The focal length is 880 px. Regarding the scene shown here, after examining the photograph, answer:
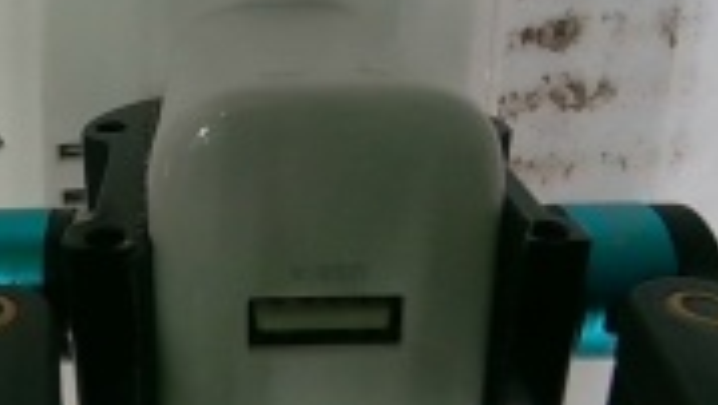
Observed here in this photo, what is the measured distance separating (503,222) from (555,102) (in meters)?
0.072

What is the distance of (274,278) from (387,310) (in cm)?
1.1

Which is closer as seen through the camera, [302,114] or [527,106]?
[302,114]

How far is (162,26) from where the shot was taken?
0.107m

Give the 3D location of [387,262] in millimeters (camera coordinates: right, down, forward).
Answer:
(2, 5, 81)

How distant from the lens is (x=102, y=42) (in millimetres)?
106

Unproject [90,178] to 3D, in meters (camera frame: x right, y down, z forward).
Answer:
(-0.035, -0.003, 0.108)

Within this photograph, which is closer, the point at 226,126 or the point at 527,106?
the point at 226,126

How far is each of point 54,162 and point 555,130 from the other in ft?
0.289

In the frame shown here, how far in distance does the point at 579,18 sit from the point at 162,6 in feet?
0.250

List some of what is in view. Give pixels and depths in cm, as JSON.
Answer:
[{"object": "white charger", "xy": [310, 358], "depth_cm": 8.3}]

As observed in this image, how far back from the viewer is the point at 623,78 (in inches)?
6.24

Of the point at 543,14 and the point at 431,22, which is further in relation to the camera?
the point at 543,14

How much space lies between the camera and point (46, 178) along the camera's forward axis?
110mm

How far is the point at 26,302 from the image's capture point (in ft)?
0.237

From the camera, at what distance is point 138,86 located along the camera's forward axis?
0.109 meters

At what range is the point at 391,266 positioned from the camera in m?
0.082

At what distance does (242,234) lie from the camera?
0.077 metres
